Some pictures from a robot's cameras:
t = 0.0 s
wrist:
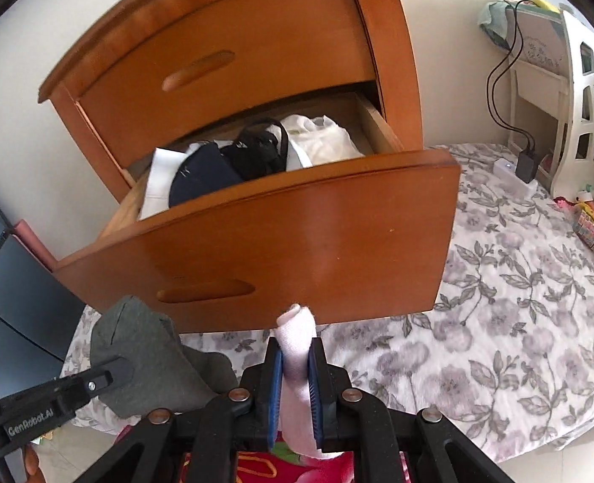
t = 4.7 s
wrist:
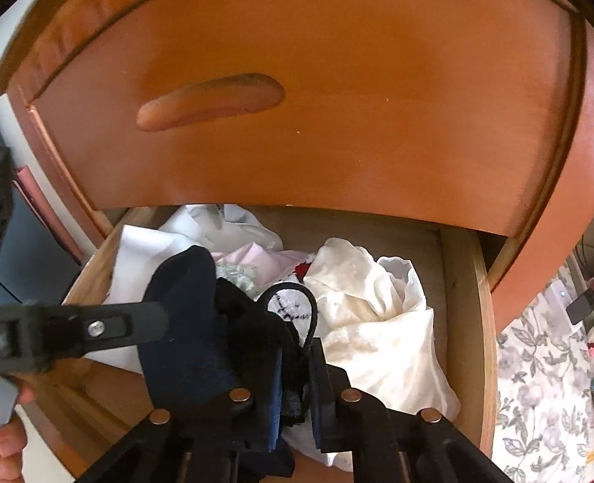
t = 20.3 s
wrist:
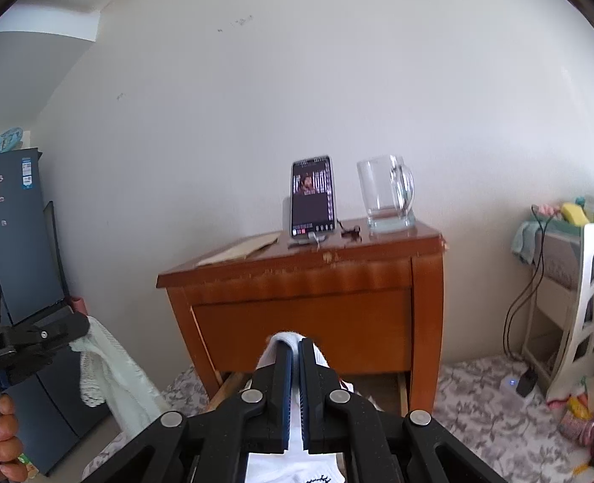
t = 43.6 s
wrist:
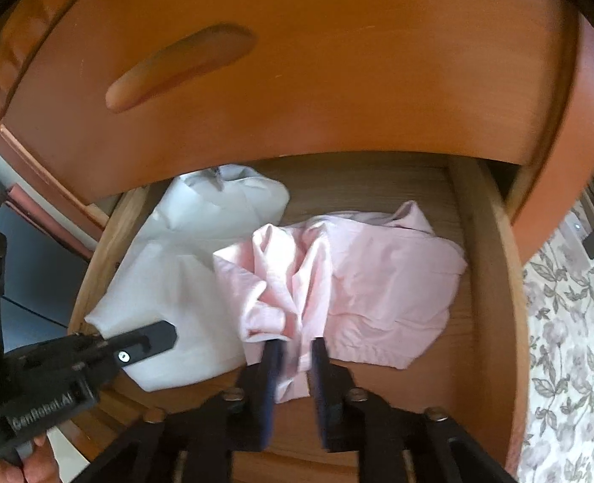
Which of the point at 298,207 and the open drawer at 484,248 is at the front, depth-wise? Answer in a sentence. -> Of the two, the point at 298,207 and the open drawer at 484,248, the one nearest the camera is the open drawer at 484,248.
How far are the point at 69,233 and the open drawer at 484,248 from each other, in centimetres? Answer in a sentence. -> The direct distance between the point at 69,233 and the open drawer at 484,248 works out to 39.3 cm.
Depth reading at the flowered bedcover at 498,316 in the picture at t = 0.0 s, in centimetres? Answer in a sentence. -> The camera is separated from the flowered bedcover at 498,316 in the picture at t = 0.0 s by 27.8 cm.
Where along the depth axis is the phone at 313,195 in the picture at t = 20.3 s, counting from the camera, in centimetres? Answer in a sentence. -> Looking through the camera, the phone at 313,195 in the picture at t = 20.3 s is about 43.7 cm away.
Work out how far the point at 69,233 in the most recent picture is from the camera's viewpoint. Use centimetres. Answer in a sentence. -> Judging by eye, the point at 69,233 in the most recent picture is 20.7 cm from the camera.
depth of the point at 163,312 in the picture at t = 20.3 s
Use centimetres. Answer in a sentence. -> The image puts the point at 163,312 in the picture at t = 20.3 s at a depth of 98.2 cm.
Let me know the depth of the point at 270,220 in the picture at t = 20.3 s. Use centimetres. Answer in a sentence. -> Relative to the camera, the point at 270,220 in the picture at t = 20.3 s sits at a depth of 77.8 cm.
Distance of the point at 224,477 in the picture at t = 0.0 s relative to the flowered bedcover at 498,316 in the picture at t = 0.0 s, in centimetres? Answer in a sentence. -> From the flowered bedcover at 498,316 in the picture at t = 0.0 s to the point at 224,477 in the picture at t = 0.0 s it is 39.2 cm.
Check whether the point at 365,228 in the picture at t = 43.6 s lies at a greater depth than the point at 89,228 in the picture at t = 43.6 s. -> No
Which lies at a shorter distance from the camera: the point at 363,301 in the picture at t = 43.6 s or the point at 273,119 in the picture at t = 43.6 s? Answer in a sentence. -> Of the point at 363,301 in the picture at t = 43.6 s and the point at 273,119 in the picture at t = 43.6 s, the camera is closer to the point at 273,119 in the picture at t = 43.6 s.
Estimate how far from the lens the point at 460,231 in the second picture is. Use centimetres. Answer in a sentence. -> In camera coordinates, the point at 460,231 in the second picture has a depth of 19.5 cm.
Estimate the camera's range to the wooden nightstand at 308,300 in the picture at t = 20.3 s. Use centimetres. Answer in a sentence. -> The image puts the wooden nightstand at 308,300 in the picture at t = 20.3 s at a depth of 38.2 cm.
